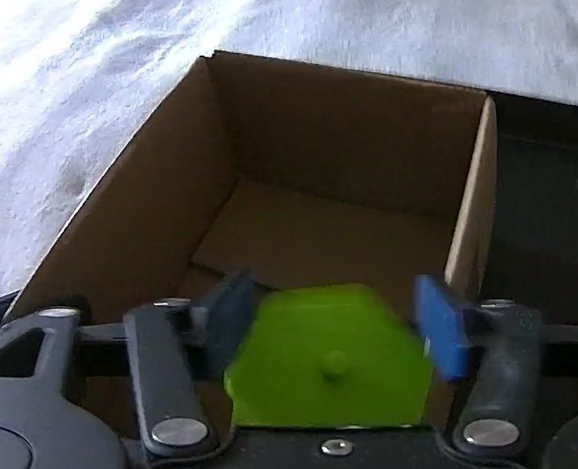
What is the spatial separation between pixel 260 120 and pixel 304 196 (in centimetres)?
5.4

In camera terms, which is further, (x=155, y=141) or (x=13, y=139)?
(x=13, y=139)

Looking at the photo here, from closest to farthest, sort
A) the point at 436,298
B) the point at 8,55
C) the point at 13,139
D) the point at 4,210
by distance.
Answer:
the point at 436,298
the point at 4,210
the point at 13,139
the point at 8,55

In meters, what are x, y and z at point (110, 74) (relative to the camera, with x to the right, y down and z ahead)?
(-0.177, -0.150, 0.478)

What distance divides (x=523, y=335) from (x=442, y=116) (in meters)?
0.166

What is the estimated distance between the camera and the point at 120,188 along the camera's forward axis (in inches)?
8.83

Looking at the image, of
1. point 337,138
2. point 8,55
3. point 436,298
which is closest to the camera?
point 436,298

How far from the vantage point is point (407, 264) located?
0.265 metres

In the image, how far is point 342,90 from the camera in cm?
24.4

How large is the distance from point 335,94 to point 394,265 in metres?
0.091

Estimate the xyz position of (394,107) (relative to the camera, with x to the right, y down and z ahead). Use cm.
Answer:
(4.9, -5.9, 23.8)

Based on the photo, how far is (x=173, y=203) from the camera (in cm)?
26.5

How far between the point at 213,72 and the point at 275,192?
8.2cm

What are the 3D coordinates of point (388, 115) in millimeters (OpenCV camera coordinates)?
(47, -56, 243)

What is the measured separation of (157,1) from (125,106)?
230 mm

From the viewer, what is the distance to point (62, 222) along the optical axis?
0.346 metres

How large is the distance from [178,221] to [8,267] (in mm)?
156

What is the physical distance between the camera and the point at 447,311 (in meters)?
0.102

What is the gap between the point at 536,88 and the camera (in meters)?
0.358

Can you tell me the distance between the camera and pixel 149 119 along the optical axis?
23.4cm

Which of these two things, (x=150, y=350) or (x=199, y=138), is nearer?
(x=150, y=350)

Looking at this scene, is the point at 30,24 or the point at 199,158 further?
the point at 30,24

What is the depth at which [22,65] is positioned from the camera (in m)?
0.544
